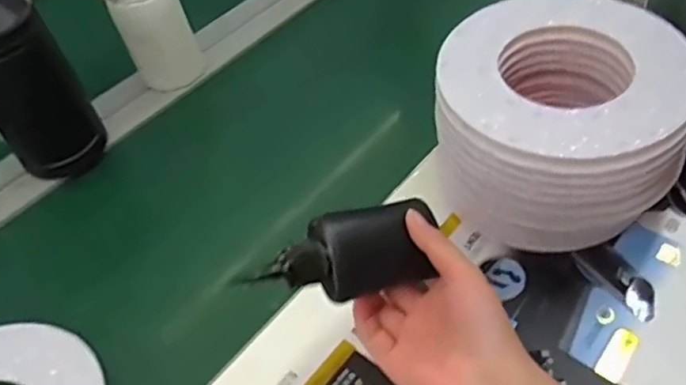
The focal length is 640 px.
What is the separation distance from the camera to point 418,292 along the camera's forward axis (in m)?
0.438

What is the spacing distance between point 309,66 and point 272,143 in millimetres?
102

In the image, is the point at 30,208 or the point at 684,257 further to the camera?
the point at 30,208

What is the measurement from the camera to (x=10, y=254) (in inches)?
26.48

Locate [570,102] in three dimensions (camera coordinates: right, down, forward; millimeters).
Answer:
(190, -75, 513)

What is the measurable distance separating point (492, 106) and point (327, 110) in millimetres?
323

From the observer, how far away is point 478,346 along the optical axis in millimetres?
357

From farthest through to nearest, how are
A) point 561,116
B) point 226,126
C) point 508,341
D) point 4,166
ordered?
point 226,126 → point 4,166 → point 561,116 → point 508,341

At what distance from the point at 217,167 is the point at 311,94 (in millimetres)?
139

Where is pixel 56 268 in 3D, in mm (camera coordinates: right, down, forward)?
(-294, 77, 694)

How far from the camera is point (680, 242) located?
1.650 ft

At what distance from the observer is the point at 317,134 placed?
0.762m

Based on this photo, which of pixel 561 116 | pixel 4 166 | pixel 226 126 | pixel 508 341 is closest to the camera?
pixel 508 341

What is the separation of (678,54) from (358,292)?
0.314 metres

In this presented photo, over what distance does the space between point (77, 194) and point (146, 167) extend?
0.244ft

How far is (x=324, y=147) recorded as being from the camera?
0.767 m

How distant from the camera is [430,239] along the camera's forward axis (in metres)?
0.399

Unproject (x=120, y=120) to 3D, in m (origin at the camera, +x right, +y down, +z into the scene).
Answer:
(-0.246, -0.081, 0.732)

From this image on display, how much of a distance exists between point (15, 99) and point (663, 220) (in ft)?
1.944

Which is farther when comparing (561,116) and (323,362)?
(323,362)

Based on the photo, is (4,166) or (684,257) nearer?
(684,257)

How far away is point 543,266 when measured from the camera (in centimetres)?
50.9

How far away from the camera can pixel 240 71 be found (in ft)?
2.387
